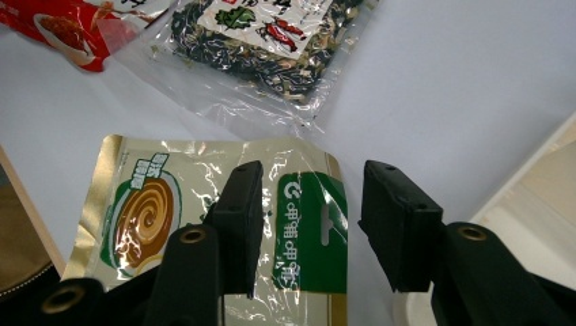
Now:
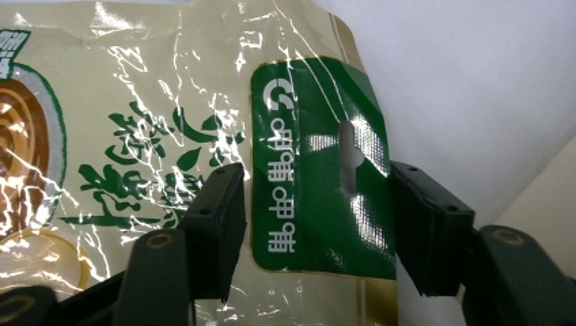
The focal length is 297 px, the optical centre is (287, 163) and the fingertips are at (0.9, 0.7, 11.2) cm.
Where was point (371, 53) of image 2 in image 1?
[347, 173]
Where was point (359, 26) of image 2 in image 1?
[341, 159]
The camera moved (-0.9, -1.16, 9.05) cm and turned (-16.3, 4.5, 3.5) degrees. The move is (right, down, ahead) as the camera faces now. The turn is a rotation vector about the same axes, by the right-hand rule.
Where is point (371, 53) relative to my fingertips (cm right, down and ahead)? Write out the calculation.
Match in image 1: (347, 173)
Lens distortion: small
Corrected for the turn = (347, 173) rotated by (16.3, -4.5, -3.5) degrees = (322, 84)
Shift in x = 322 - 371 = -49 px
Pixels from centre = 322 - 287 = 35 px
Depth = (focal length * move right - pixels from centre * move ahead) / shift = (297 * (-0.9) - 35 * 9.05) / (-49) = (-267.3 - 316.75) / (-49) = -584.05 / (-49) = 11.9 cm
Right of the camera = (x - centre x) * depth / focal length = (371 - 287) * 11.9 / 297 = 3.4 cm
Down from the camera = (y - centre y) * depth / focal length = (53 - 163) * 11.9 / 297 = -4.4 cm
From the fingertips = (right, down, depth) - fingertips = (3.4, -4.4, 11.9) - (0.9, 0.7, 11.2) = (2.5, -5.1, 0.7) cm
Would the fingertips close on that exact spot? no
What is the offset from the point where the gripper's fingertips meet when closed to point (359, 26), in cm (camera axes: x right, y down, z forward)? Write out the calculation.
Match in image 1: (341, 159)
Lens distortion: small
Corrected for the turn = (341, 159) rotated by (16.3, -4.5, -3.5) degrees = (316, 70)
Shift in y = 70 - 26 = 44 px
Pixels from centre = 70 - 163 = -93 px
Depth = (focal length * move down - pixels from centre * move ahead) / shift = (297 * (-1.16) - (-93) * 9.05) / 44 = (-344.52 - (-841.65)) / 44 = 497.13 / 44 = 11.3 cm
Right of the camera = (x - centre x) * depth / focal length = (359 - 287) * 11.3 / 297 = 2.7 cm
Down from the camera = (y - centre y) * depth / focal length = (26 - 163) * 11.3 / 297 = -5.2 cm
From the fingertips = (right, down, depth) - fingertips = (2.7, -5.2, 11.3) - (0.9, 0.7, 11.2) = (1.8, -5.9, 0.1) cm
Would the fingertips close on that exact spot? no
